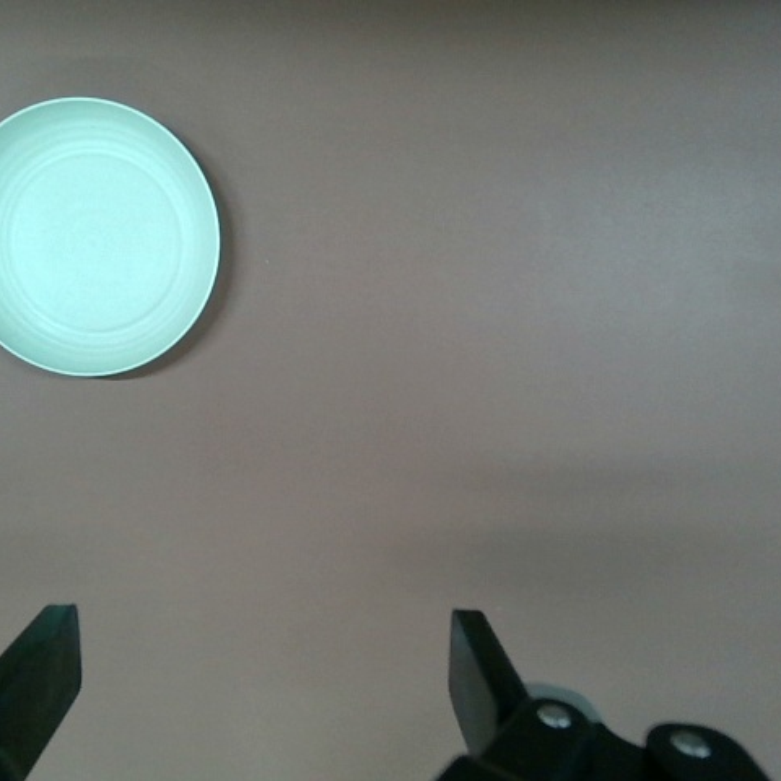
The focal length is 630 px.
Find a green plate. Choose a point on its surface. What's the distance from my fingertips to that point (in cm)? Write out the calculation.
Where the fingertips would meet: pixel (271, 622), depth ≈ 16.4 cm
Green plate: pixel (83, 218), depth ≈ 54.0 cm
Forward = object depth − fingertip depth = 54.0 − 16.4 = 37.6 cm
Right of the fingertips ≈ -18.7 cm
Down from the fingertips ≈ -21.0 cm
Total distance = √(forward² + right² + down²) = √(37.6² + (-18.7)² + (-21.0)²) = 47.0 cm
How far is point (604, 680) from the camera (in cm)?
59.4
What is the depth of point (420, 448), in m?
0.568
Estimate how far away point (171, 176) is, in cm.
53.3
